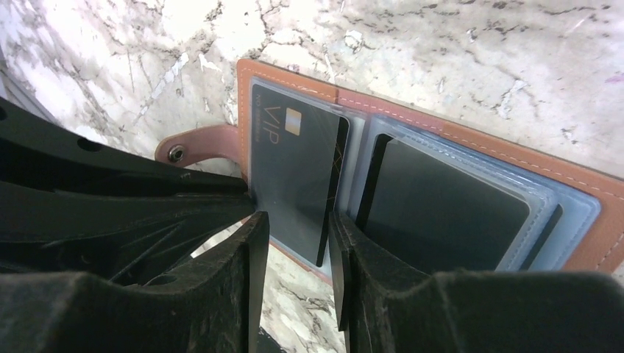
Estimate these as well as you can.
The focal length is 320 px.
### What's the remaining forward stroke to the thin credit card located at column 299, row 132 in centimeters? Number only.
2.7

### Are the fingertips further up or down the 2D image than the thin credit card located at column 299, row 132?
down

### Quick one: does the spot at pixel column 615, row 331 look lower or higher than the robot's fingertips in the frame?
lower

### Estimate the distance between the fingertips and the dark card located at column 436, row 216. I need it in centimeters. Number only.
6.2

